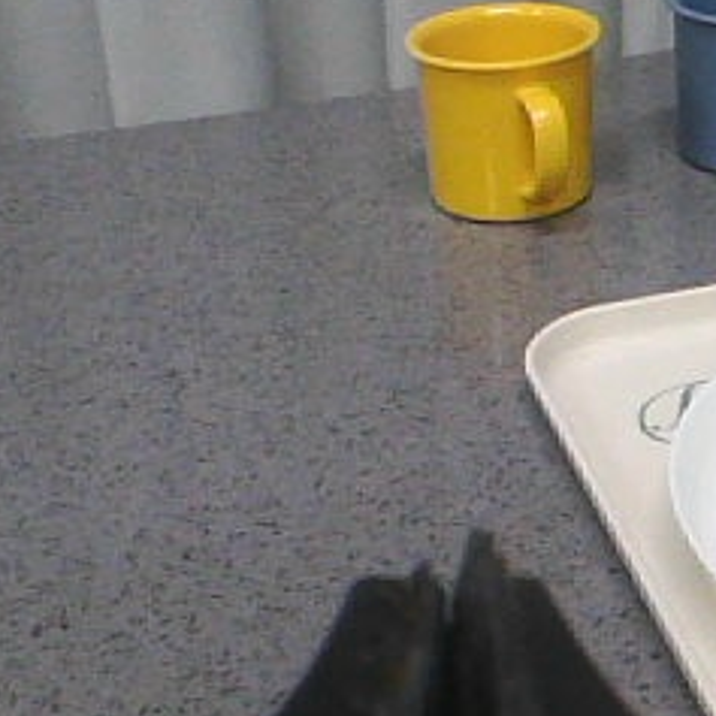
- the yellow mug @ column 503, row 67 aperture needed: 6.7 centimeters
